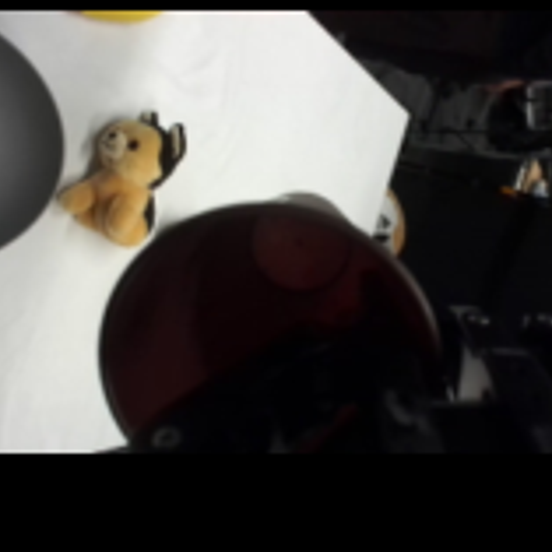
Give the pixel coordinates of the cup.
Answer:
(265,314)

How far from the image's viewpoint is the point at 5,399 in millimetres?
441

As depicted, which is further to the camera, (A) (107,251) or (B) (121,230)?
(A) (107,251)

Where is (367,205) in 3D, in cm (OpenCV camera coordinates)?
(18.2, -14.1, 82.7)

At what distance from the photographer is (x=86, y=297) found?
465 mm

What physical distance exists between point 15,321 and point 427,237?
2300 millimetres

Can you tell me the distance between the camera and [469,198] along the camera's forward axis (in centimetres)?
229.9

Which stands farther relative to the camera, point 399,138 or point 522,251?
point 522,251

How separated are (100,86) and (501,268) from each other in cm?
215.5

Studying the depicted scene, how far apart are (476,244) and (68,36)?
2.24m

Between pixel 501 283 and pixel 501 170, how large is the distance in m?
1.09

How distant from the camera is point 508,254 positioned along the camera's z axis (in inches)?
82.34

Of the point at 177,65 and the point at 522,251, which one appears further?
the point at 522,251

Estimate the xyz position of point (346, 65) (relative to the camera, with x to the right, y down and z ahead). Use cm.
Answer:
(11.4, -34.4, 65.7)

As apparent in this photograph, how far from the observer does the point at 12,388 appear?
44.2 cm

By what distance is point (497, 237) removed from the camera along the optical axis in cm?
214.9

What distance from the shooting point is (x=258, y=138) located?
0.57 metres

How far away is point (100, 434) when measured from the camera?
0.53 meters
